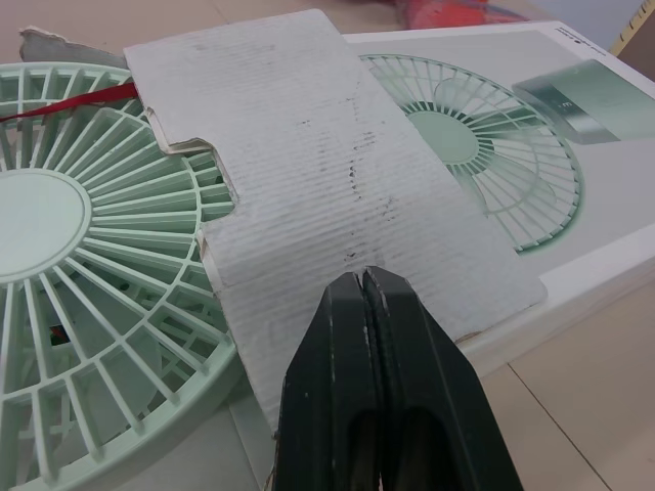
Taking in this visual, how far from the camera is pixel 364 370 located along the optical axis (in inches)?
2.49

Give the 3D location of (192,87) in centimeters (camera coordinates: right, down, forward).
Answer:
(-4.5, -5.5, 13.6)

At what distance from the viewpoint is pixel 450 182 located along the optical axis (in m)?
0.132

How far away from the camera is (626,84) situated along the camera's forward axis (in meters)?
0.202

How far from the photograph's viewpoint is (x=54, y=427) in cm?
9.0

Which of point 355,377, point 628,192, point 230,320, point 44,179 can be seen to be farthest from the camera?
point 628,192

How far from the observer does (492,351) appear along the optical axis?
10.8 cm

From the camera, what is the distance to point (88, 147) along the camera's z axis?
0.424 ft

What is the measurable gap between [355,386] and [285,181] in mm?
73

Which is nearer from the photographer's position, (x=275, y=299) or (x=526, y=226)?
(x=275, y=299)

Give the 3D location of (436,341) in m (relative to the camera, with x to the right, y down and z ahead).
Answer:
(0.018, 0.015, 0.069)

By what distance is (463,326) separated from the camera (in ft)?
0.336

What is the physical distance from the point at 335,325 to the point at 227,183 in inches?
2.48

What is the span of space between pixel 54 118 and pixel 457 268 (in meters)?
0.136

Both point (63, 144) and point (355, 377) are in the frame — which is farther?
point (63, 144)

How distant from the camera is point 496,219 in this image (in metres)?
0.130

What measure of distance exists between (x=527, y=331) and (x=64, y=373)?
0.383ft

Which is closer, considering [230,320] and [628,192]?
[230,320]

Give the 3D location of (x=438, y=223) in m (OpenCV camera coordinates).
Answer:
(0.033, -0.008, 0.121)

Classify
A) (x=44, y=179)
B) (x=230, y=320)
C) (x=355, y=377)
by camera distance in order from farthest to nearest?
(x=44, y=179), (x=230, y=320), (x=355, y=377)

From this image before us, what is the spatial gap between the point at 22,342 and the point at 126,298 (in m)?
0.026

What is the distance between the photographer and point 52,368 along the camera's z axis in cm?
9.5
